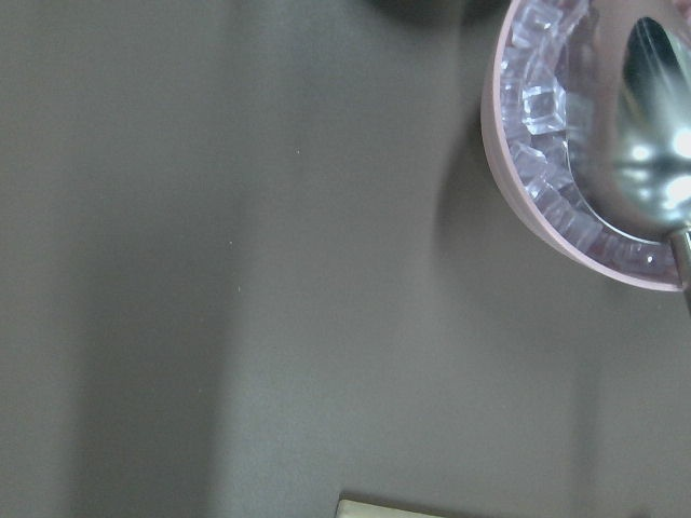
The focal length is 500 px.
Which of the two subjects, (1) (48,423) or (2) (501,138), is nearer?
(2) (501,138)

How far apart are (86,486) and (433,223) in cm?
28.5

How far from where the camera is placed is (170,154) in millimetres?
324

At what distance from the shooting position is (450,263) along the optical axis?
342 mm

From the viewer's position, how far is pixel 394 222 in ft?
1.110

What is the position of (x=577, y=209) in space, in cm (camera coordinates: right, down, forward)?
(12.8, -2.7, 27.8)

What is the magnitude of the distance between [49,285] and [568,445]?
0.367m

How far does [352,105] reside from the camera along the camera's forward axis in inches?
13.17

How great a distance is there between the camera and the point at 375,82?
335mm

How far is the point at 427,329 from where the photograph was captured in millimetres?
341

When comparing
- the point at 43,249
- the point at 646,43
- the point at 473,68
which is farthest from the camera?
the point at 473,68

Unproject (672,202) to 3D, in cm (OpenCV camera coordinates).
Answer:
(16.4, -2.8, 25.2)

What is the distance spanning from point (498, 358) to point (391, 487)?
0.114 m

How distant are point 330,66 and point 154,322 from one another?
0.205 metres

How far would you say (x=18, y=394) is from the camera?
1.043 feet

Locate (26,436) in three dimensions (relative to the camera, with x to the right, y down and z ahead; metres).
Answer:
(-0.205, 0.115, 0.319)

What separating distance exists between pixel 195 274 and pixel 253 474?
5.44 inches

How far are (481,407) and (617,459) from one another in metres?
0.108

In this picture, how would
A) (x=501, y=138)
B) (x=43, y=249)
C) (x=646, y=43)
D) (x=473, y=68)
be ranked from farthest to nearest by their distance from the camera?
(x=473, y=68)
(x=43, y=249)
(x=646, y=43)
(x=501, y=138)

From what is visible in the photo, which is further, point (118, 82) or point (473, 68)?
point (473, 68)

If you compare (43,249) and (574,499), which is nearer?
(43,249)

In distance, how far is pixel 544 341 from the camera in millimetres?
349

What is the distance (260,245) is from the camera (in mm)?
330
